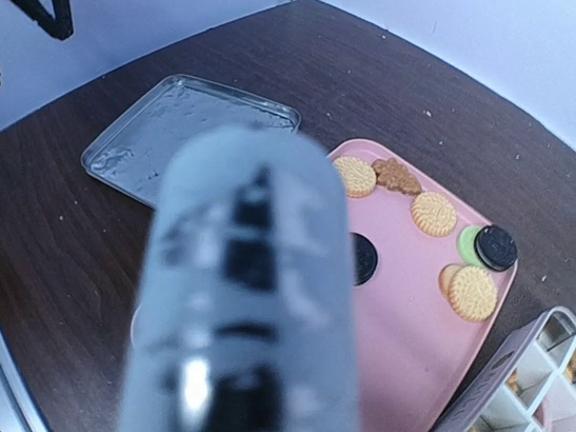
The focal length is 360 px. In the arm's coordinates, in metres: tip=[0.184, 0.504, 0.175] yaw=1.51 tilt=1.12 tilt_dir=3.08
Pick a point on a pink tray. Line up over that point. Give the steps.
Pink tray: pixel (418, 350)
Where the gripper would land: (253, 419)
Gap right in the image ≈ 0.129 m
Gap up in the image ≈ 0.041 m
Image right, in the arm's axes = (cos(yaw), sin(yaw)) = (cos(1.51), sin(1.51)) = (0.061, 0.998)
Image up, in the arm's axes = (-sin(yaw), cos(yaw)) = (-0.998, 0.061)
Move = gap right × image right + gap up × image up = 0.129 × (0.061, 0.998) + 0.041 × (-0.998, 0.061) = (-0.033, 0.131) m
New position = tip + move = (0.184, 0.504) + (-0.033, 0.131) = (0.151, 0.635) m
Length of the move = √((-0.033)² + 0.131²) = 0.135 m
Lined up before the move (within 0.02 m)? 0.135 ≥ 0.02, so no
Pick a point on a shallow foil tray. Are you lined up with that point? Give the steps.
Shallow foil tray: pixel (130, 155)
Where the gripper would land: (253, 419)
Gap right in the image ≈ -0.125 m
Gap up in the image ≈ 0.249 m
Image right, in the arm's axes = (cos(yaw), sin(yaw)) = (cos(1.51), sin(1.51)) = (0.061, 0.998)
Image up, in the arm's axes = (-sin(yaw), cos(yaw)) = (-0.998, 0.061)
Move = gap right × image right + gap up × image up = -0.125 × (0.061, 0.998) + 0.249 × (-0.998, 0.061) = (-0.256, -0.110) m
New position = tip + move = (0.184, 0.504) + (-0.256, -0.110) = (-0.072, 0.394) m
Length of the move = √((-0.256)² + (-0.110)²) = 0.279 m
Lined up (within 0.02 m)? 0.279 ≥ 0.02, so no
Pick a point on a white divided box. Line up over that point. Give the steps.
White divided box: pixel (516, 414)
Where the gripper would land: (253, 419)
Gap right in the image ≈ 0.179 m
Gap up in the image ≈ -0.031 m
Image right, in the arm's axes = (cos(yaw), sin(yaw)) = (cos(1.51), sin(1.51)) = (0.061, 0.998)
Image up, in the arm's axes = (-sin(yaw), cos(yaw)) = (-0.998, 0.061)
Move = gap right × image right + gap up × image up = 0.179 × (0.061, 0.998) + (-0.031) × (-0.998, 0.061) = (0.042, 0.177) m
New position = tip + move = (0.184, 0.504) + (0.042, 0.177) = (0.226, 0.681) m
Length of the move = √(0.042² + 0.177²) = 0.182 m
Lined up before the move (within 0.02 m)? 0.182 ≥ 0.02, so no
